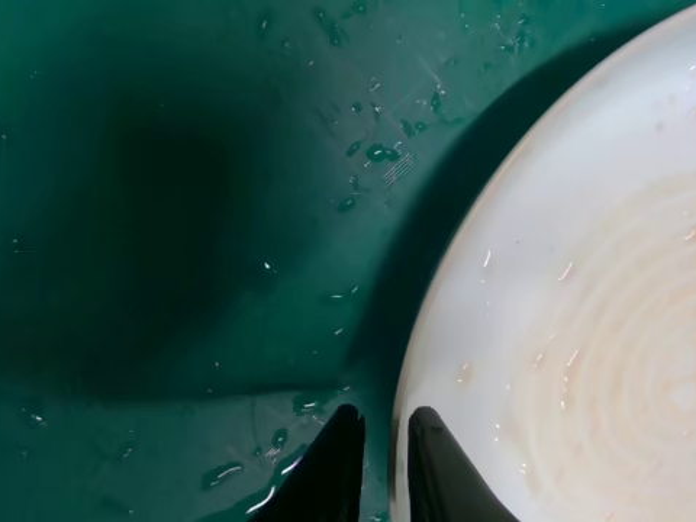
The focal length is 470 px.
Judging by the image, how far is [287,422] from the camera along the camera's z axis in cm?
10.9

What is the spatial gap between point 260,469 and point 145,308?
0.045 meters

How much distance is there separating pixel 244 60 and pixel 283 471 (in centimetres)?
9.0

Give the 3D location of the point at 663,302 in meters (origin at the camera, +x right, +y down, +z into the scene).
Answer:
(0.084, 0.011, 0.117)

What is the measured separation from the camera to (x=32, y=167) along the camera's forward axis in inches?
3.55

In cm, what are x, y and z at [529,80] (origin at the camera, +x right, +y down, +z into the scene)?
(4.0, -4.0, 10.0)

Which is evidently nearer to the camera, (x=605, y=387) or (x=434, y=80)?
(x=434, y=80)

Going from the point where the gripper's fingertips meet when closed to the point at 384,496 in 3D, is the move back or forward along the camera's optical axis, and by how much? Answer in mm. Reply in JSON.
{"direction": "forward", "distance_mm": 23}

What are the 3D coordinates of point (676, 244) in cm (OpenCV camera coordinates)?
(8.5, -0.4, 11.4)

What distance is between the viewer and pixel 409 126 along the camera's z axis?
0.099m

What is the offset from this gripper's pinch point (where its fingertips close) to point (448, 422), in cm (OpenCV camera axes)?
(1.7, 0.6, 1.9)

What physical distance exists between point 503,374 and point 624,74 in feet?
0.249

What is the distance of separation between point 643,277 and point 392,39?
0.280 ft

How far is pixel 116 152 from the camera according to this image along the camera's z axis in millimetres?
92

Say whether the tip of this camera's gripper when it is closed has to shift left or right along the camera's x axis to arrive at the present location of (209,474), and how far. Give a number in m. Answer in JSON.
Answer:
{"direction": "left", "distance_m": 0.038}

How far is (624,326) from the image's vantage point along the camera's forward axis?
0.116m

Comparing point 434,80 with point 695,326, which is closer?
point 434,80

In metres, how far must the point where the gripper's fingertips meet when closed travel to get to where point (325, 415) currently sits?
0.020

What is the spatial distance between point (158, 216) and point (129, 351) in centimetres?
2.9

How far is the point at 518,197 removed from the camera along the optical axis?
4.08 inches

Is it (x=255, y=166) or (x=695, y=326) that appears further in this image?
(x=695, y=326)

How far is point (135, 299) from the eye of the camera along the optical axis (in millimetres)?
98

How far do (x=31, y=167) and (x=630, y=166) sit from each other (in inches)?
4.98

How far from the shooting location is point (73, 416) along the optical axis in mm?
101

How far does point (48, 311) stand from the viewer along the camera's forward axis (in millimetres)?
96
